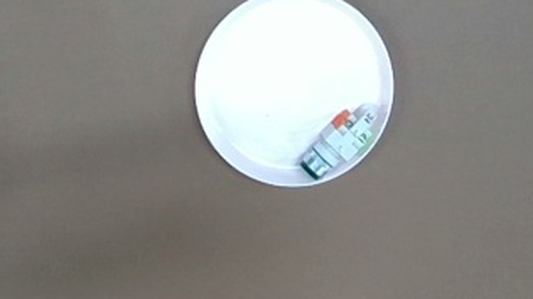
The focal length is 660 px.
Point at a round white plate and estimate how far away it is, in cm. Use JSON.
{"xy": [294, 58], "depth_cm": 62.1}
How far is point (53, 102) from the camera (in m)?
0.63
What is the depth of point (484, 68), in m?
0.62
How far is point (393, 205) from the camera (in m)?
0.65
